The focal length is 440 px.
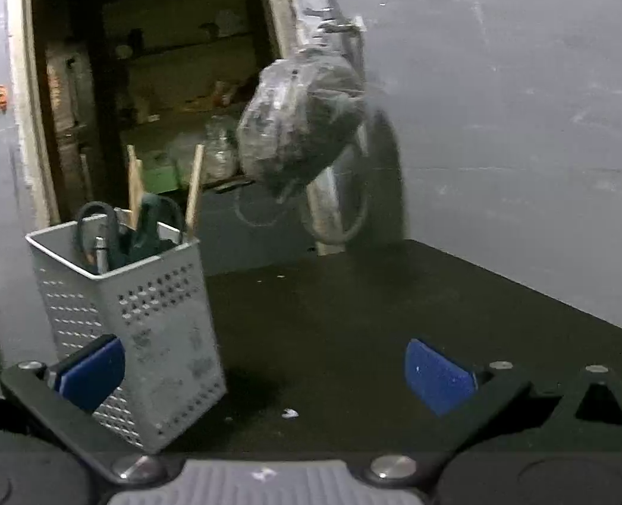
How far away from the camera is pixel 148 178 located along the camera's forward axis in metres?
2.175

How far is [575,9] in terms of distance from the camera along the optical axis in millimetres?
310

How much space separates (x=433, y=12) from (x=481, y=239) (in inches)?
13.53

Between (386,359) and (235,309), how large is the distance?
28.3 centimetres

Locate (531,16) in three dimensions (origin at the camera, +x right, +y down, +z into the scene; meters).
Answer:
(0.240, -0.242, 0.376)

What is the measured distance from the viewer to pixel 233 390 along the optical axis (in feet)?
1.298

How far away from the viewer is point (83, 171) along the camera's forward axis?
1.738m

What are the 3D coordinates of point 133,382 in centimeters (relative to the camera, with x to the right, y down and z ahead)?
(-12.2, 9.3, 28.2)

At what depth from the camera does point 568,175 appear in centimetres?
40.0

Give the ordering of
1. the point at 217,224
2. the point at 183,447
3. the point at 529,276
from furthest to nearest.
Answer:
the point at 217,224 → the point at 529,276 → the point at 183,447

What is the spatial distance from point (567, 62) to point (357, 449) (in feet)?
1.285

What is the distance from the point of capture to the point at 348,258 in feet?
2.669

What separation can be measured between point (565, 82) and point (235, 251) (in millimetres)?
1238

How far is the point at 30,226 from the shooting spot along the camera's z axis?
1008mm

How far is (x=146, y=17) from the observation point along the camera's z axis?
212.8 centimetres

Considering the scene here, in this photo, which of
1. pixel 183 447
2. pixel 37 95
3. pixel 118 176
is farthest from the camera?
pixel 118 176

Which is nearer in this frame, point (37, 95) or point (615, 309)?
point (615, 309)

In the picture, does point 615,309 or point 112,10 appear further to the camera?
point 112,10

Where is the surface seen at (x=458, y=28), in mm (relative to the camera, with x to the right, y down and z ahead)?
(208, -300, 524)

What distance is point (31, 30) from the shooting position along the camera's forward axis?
0.956m

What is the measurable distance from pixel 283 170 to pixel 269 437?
0.598 metres

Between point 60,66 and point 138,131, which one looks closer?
point 60,66

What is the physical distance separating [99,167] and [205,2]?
1.171 m
